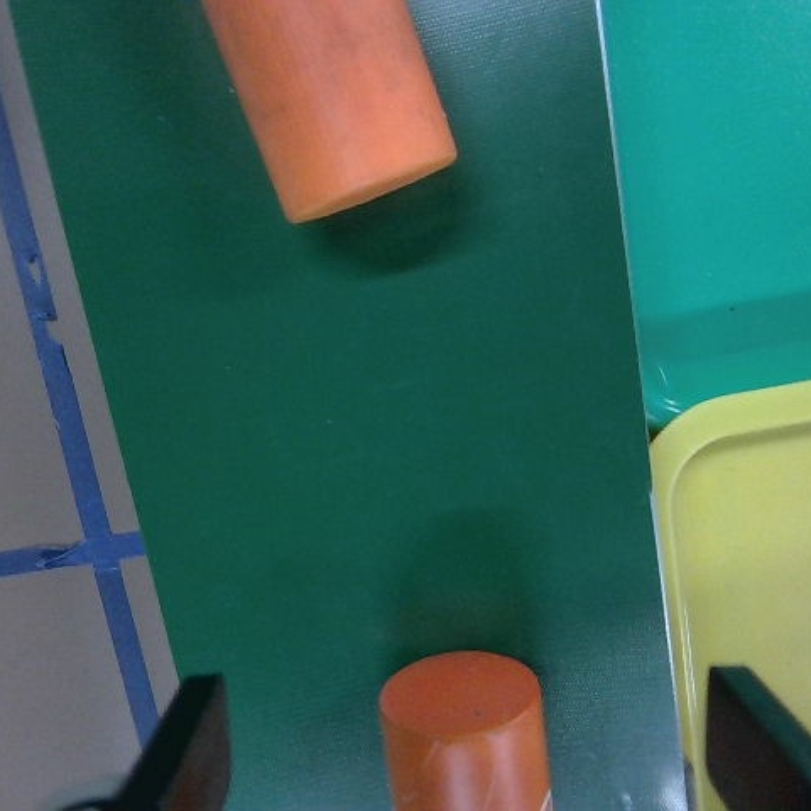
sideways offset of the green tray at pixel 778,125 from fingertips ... right: 5 in
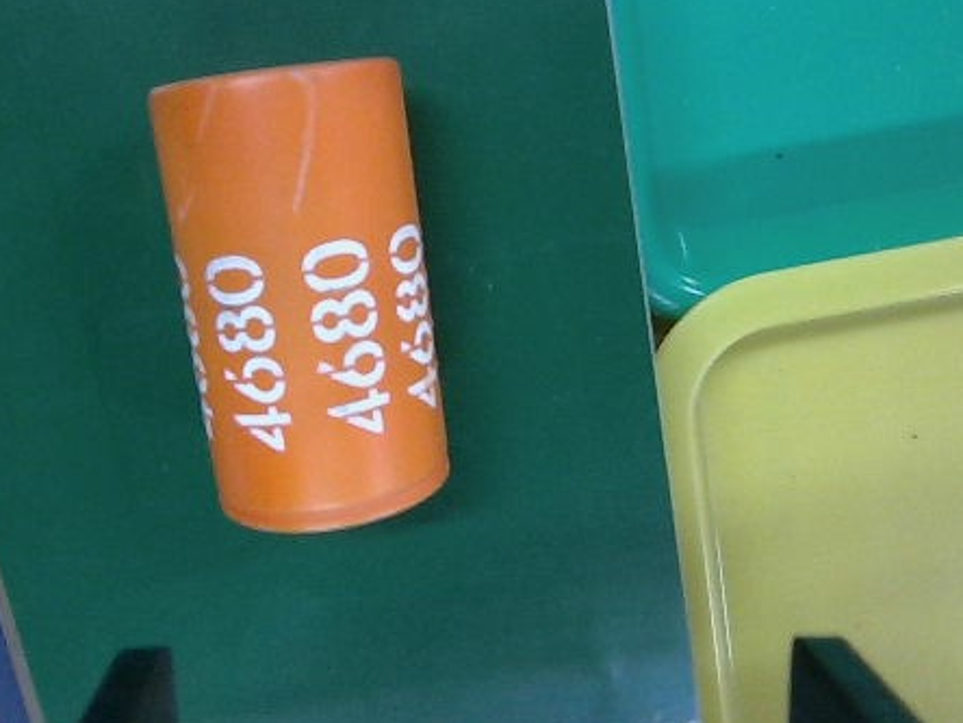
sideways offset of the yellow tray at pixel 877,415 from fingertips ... right: 5 in
